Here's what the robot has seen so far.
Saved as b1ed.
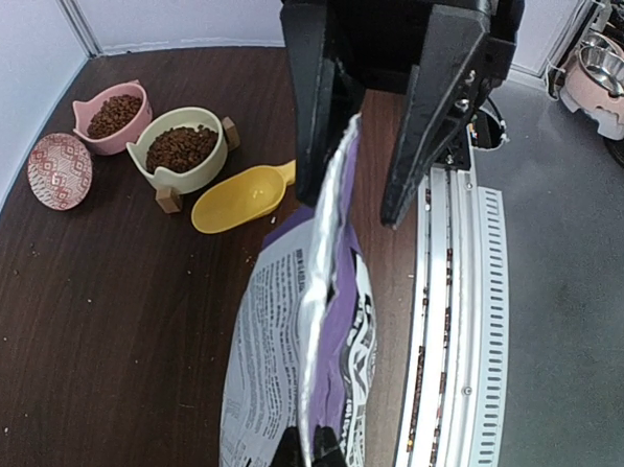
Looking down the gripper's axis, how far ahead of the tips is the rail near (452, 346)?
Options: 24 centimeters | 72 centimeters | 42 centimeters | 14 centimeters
24 centimeters
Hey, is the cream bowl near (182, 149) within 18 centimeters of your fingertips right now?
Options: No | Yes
No
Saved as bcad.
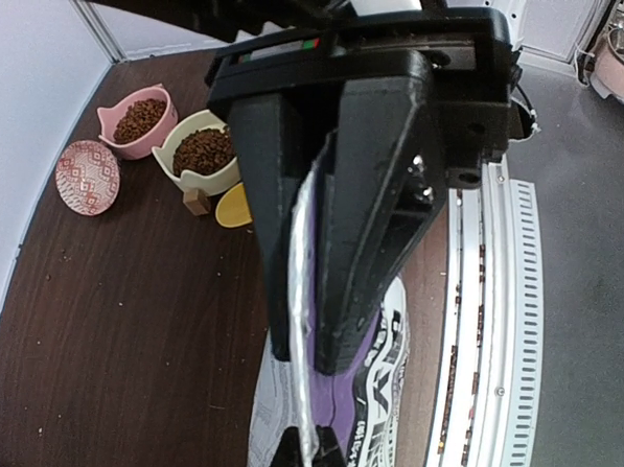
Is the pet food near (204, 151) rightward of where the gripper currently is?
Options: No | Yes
No
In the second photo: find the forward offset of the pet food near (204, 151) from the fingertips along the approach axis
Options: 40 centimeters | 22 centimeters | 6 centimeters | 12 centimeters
40 centimeters
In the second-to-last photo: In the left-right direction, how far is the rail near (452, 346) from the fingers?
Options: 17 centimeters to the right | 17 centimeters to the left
17 centimeters to the right
